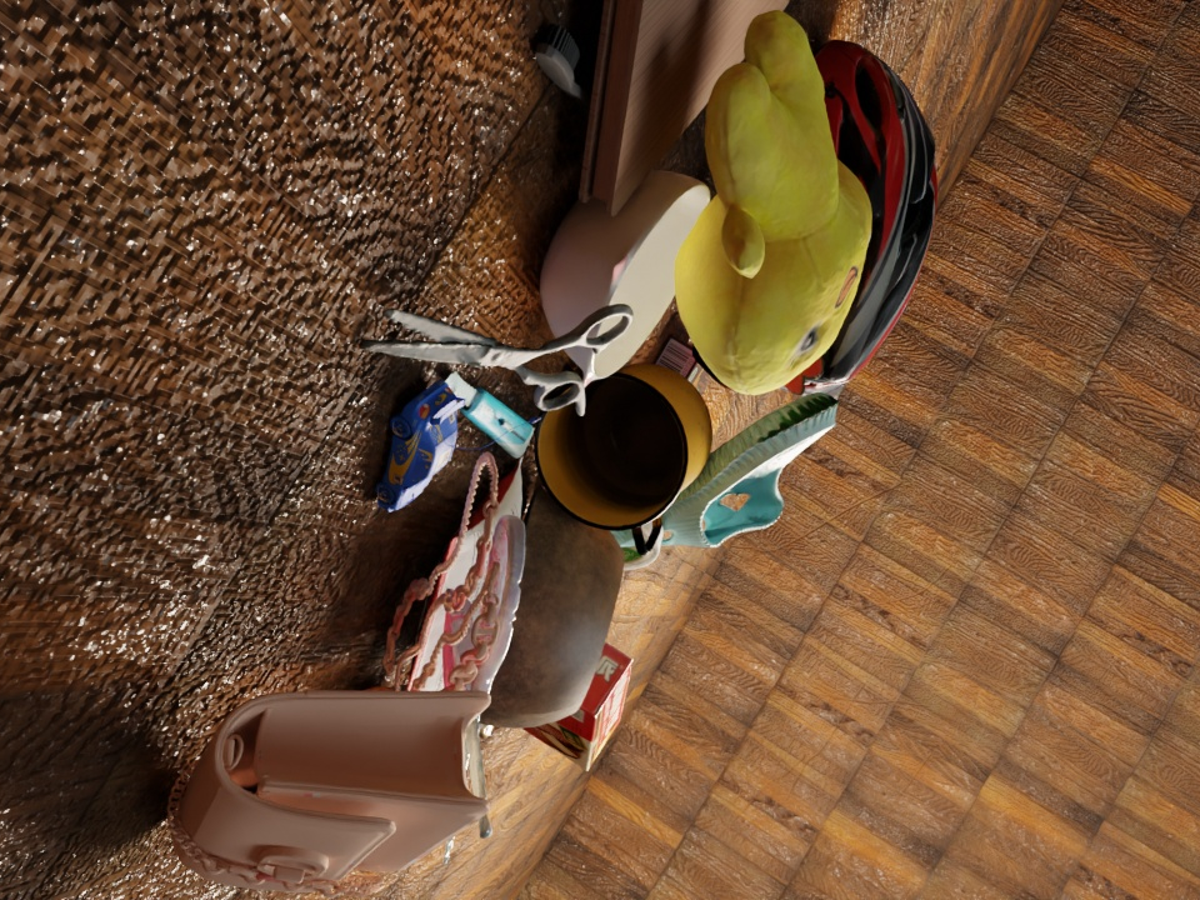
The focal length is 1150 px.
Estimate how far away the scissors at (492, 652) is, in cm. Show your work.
Edge pixels: (512, 515), (468, 782)
Physical size across the line of sight ≈ 12.9 cm
Apparent size = √((512 − 468)² + (782 − 515)²) = 271 px
Distance = focal length × physical size / apparent size = 1150 × 12.9 / 271 = 54.7 cm
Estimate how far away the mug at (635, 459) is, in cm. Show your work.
Edge pixels: (670, 370), (574, 519)
Physical size across the line of sight ≈ 11.8 cm
Apparent size = √((670 − 574)² + (519 − 370)²) = 177 px
Distance = focal length × physical size / apparent size = 1150 × 11.8 / 177 = 76.7 cm
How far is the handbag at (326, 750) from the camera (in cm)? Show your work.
Edge pixels: (519, 518), (182, 863)
Physical size across the line of sight ≈ 22.9 cm
Apparent size = √((519 − 182)² + (863 − 518)²) = 482 px
Distance = focal length × physical size / apparent size = 1150 × 22.9 / 482 = 54.6 cm
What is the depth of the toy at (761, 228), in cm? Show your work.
Edge pixels: (805, 31), (732, 390)
Physical size across the line of sight ≈ 18.0 cm
Apparent size = √((805 − 732)² + (390 − 31)²) = 366 px
Distance = focal length × physical size / apparent size = 1150 × 18.0 / 366 = 56.6 cm
